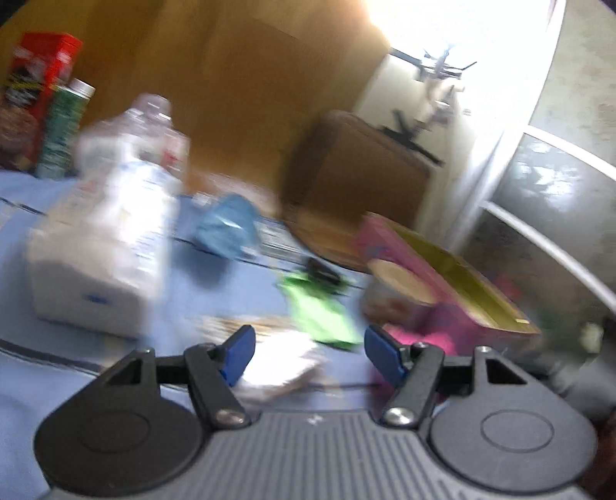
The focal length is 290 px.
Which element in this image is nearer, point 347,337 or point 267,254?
point 347,337

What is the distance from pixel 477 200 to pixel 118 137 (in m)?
0.794

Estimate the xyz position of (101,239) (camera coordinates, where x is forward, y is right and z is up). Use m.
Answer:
(0.111, -0.105, 0.013)

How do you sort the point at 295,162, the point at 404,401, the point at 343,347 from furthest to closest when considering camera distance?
the point at 295,162
the point at 343,347
the point at 404,401

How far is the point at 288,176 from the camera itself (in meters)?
0.479

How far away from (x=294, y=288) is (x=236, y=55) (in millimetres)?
354

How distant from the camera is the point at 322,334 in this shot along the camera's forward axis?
0.242m

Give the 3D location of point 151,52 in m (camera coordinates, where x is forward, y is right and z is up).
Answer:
(0.276, -0.236, 0.306)

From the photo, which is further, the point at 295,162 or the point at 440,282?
the point at 295,162

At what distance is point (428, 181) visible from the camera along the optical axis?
0.604 m

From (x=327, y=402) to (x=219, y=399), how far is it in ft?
0.447

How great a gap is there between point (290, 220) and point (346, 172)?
13.6 centimetres

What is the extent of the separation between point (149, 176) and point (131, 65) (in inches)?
10.53

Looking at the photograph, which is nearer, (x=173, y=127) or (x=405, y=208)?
(x=173, y=127)

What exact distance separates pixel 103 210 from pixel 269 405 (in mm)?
145

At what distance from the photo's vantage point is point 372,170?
1.703ft

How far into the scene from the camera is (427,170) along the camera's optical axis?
0.590m

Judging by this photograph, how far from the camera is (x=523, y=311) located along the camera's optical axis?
54.3 cm

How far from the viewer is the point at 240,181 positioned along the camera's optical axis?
1.482 feet

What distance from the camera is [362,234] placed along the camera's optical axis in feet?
1.530

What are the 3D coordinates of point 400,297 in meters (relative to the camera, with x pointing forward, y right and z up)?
(0.275, 0.084, -0.032)

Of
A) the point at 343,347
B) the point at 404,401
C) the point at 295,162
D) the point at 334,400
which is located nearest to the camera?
the point at 404,401

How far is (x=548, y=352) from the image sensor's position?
1.545 feet
